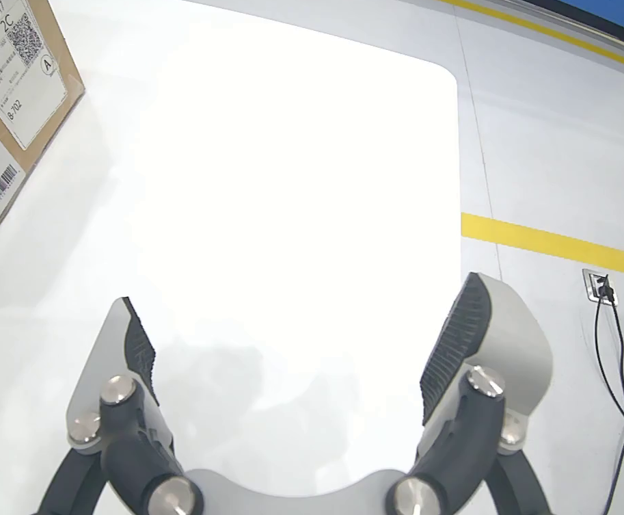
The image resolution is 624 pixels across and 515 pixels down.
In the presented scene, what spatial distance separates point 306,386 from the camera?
0.730 ft

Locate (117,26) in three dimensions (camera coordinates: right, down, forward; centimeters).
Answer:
(-22.3, -26.2, 36.3)

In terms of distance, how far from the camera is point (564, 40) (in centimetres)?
184.9

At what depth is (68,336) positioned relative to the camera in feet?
0.717

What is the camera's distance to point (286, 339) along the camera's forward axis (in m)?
0.236

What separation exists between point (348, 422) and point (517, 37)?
232.7cm

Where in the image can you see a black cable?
(618, 381)

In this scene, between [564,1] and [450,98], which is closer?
[450,98]

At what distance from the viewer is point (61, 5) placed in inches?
14.63

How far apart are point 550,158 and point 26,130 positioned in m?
1.676

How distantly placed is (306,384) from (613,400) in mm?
1122

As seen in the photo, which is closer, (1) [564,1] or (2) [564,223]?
(2) [564,223]

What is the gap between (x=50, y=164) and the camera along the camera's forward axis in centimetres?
27.5

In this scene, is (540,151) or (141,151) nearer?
(141,151)

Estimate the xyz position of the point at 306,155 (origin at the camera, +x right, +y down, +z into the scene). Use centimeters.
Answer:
(-0.7, -9.4, 31.6)

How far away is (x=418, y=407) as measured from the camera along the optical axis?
9.05 inches

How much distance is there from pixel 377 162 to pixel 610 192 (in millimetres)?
1558

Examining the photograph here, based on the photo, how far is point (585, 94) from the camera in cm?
163.0
